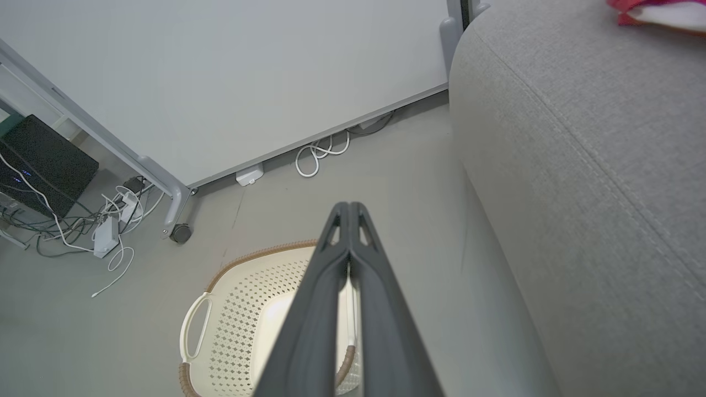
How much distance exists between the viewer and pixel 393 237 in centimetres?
59.0

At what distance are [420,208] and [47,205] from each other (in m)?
1.94

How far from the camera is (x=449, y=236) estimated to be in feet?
1.78

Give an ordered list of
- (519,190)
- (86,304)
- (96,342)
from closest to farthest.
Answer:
(519,190)
(96,342)
(86,304)

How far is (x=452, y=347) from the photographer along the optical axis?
0.42 m

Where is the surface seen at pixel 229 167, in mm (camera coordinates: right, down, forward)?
(-396, -100, 888)

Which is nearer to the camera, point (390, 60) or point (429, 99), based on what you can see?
point (390, 60)

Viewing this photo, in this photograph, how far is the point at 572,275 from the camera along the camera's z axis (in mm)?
190

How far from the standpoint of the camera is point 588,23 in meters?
0.23

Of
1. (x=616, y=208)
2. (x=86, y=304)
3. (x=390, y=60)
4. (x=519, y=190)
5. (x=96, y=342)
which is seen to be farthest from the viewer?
(x=86, y=304)

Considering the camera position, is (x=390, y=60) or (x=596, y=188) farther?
(x=390, y=60)

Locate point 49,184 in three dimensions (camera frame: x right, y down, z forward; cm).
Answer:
(-168.3, -7.5, 143.2)

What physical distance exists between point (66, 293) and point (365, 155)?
1.25m

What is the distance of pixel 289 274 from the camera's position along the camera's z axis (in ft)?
1.76

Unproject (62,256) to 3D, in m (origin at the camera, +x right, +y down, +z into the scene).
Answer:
(-1.331, 0.272, 1.187)

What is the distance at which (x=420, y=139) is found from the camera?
0.74m

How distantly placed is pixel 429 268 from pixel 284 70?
0.57 m

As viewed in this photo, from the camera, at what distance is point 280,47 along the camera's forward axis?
2.047ft

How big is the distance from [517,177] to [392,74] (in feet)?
1.75

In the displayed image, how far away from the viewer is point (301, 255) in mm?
486

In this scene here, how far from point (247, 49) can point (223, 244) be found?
53.2cm

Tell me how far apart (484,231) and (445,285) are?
13.4 cm

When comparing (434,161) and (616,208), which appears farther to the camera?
(434,161)
